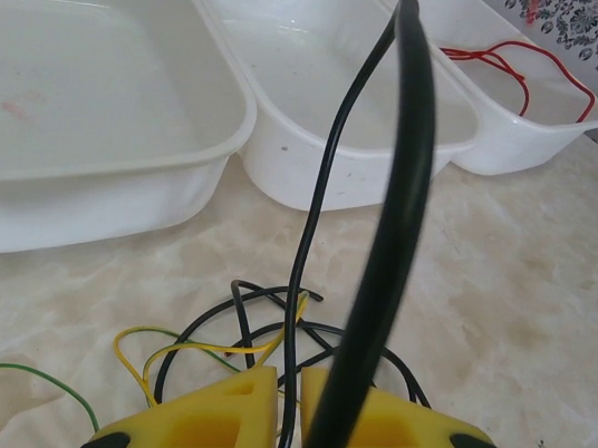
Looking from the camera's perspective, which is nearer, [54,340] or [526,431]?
[54,340]

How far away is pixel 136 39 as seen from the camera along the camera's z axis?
0.318 meters

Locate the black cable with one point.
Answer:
[404, 179]

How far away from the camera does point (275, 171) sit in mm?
244

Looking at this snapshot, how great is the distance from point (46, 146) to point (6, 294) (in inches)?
3.54

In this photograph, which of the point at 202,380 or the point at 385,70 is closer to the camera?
the point at 202,380

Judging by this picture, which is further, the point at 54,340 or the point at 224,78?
the point at 224,78

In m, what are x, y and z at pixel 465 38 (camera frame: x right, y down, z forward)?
(0.181, -0.201, 0.480)

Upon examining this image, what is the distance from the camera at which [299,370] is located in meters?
0.204

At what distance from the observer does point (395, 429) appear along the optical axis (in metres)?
0.070

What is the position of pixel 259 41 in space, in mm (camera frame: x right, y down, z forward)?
(-34, -157, 379)

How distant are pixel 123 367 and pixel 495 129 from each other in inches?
11.23

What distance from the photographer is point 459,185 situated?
0.352 meters

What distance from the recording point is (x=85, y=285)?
0.643 feet

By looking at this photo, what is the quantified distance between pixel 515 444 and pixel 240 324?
0.152 metres

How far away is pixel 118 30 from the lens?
0.319 metres

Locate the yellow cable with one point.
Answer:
[191,347]

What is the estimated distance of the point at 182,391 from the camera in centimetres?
18.2

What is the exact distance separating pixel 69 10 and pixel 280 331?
0.913ft
